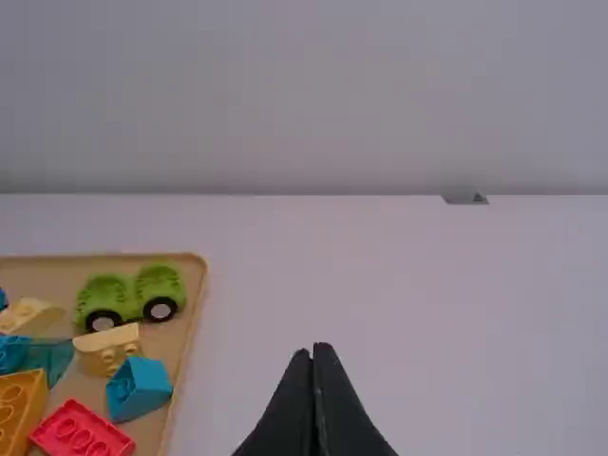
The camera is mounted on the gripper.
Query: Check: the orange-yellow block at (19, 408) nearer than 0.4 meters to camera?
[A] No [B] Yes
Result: B
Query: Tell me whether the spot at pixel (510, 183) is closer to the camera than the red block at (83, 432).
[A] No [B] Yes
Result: A
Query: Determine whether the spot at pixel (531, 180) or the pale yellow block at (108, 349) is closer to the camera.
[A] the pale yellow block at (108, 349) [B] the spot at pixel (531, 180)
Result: A
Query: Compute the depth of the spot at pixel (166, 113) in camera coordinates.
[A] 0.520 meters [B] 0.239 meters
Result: A
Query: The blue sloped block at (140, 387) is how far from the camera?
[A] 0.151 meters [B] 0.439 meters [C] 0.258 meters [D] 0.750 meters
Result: C
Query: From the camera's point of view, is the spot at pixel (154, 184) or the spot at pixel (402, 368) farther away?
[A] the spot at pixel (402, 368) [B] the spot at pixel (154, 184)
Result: B
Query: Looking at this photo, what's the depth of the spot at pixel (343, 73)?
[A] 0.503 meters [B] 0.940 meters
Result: A
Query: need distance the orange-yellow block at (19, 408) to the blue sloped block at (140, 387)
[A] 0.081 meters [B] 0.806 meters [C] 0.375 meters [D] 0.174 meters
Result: A
